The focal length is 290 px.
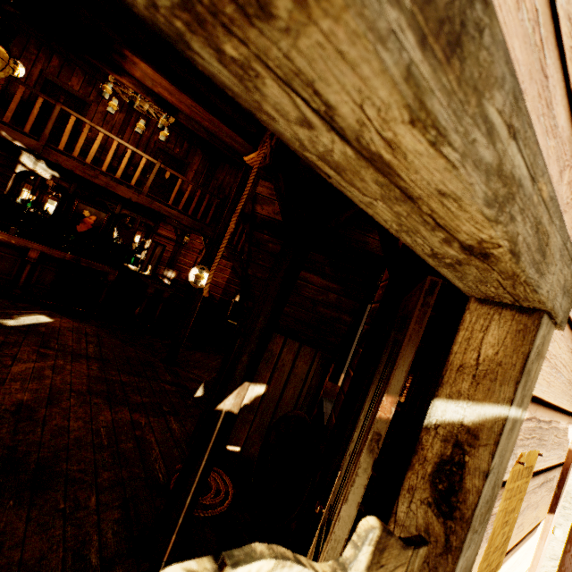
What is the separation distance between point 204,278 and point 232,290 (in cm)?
496

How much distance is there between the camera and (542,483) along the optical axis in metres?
1.19

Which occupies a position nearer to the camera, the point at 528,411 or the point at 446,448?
the point at 446,448

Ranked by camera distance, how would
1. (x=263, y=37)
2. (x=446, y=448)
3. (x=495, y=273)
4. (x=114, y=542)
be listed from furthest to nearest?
(x=114, y=542) → (x=446, y=448) → (x=495, y=273) → (x=263, y=37)

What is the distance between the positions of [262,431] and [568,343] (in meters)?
2.91

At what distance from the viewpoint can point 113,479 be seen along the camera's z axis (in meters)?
2.39

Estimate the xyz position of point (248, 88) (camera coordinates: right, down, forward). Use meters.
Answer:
(-0.04, -0.19, 0.28)

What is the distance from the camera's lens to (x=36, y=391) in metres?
3.13

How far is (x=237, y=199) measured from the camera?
5.57 m

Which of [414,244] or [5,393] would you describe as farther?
[5,393]

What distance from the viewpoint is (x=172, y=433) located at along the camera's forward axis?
11.0ft

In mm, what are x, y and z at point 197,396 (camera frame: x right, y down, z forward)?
(-1413, 1753, 4543)

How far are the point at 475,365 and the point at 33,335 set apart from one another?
5747 mm

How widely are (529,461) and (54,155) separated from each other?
926 centimetres

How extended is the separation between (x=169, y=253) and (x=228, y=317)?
13.2 ft

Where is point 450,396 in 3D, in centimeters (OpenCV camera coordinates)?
(40, 26, 69)

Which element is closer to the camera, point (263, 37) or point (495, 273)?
point (263, 37)

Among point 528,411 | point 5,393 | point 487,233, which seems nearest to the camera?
point 487,233

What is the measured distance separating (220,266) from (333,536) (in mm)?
10118

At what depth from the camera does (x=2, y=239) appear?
5234 mm

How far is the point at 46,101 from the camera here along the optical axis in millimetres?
8070

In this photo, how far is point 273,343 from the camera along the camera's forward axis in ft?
10.7

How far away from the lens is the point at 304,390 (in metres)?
3.19
